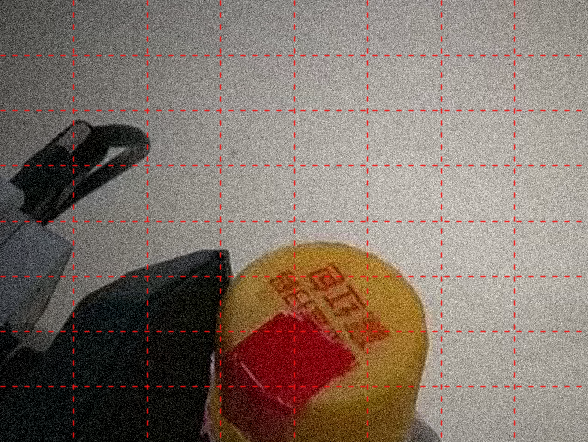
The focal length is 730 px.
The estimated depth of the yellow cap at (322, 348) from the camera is 94 millimeters.
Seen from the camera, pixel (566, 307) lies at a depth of 301 millimeters.
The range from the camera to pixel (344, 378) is 90 millimeters.
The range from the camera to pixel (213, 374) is 100 millimeters.
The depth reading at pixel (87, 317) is 77 millimeters.
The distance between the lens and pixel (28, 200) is 144 millimeters.
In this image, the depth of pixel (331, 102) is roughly 452 millimeters.
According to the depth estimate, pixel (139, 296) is 80 millimeters from the camera.
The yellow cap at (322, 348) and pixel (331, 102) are 370 millimeters apart.
